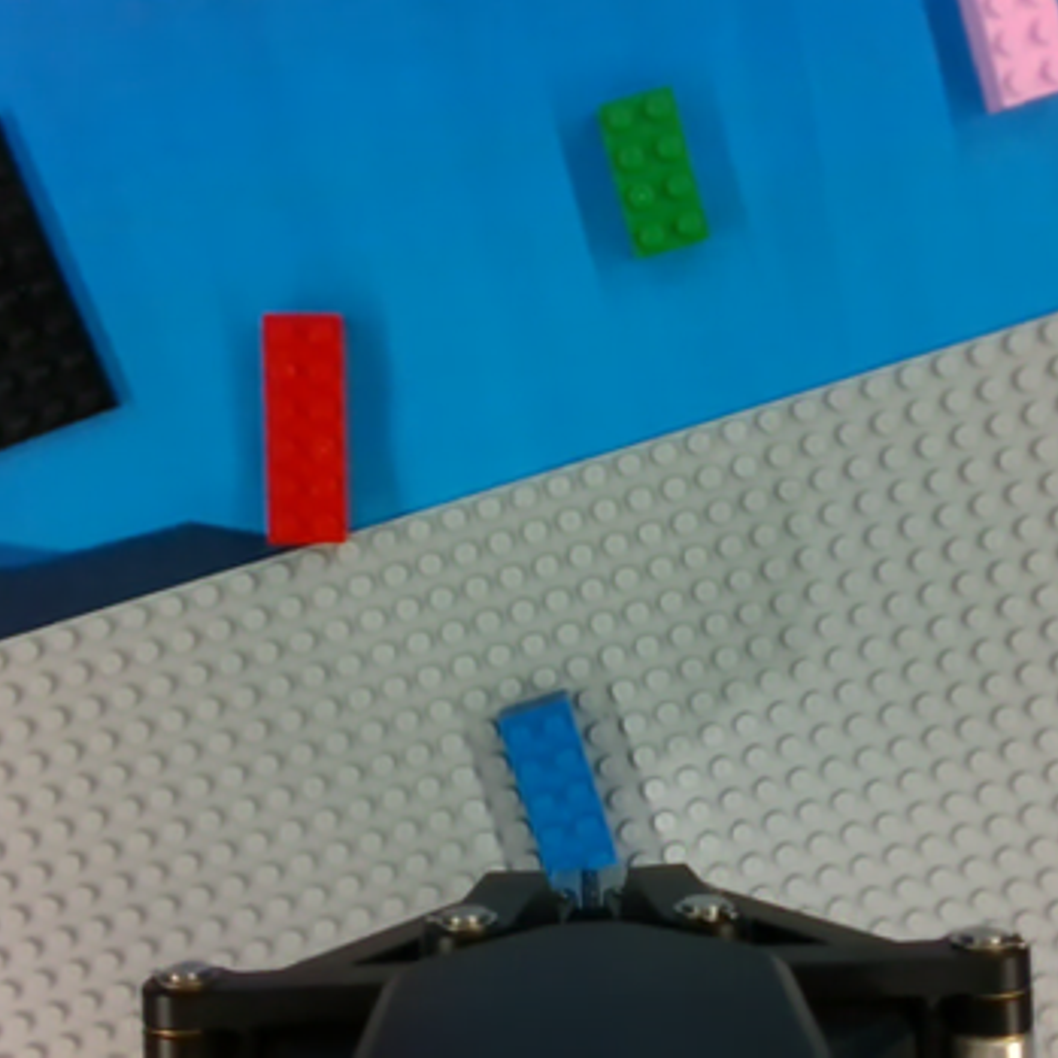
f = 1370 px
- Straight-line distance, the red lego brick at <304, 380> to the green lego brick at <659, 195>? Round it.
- about 8 centimetres
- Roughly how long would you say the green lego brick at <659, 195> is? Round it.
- about 3 centimetres
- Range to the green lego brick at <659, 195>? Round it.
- about 28 centimetres
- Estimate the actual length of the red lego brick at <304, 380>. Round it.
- about 5 centimetres
